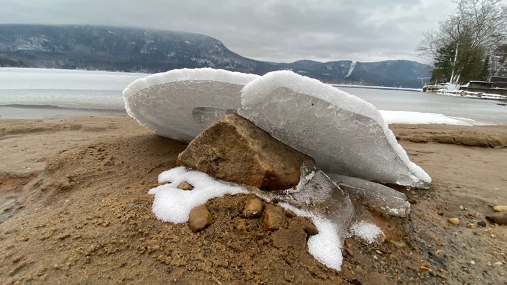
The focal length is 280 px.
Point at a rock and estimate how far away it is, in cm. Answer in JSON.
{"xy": [243, 156], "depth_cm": 67.4}
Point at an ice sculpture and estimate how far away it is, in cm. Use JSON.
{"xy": [329, 128], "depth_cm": 67.1}
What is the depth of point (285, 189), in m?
0.672
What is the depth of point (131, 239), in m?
0.535
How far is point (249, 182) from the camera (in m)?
0.665
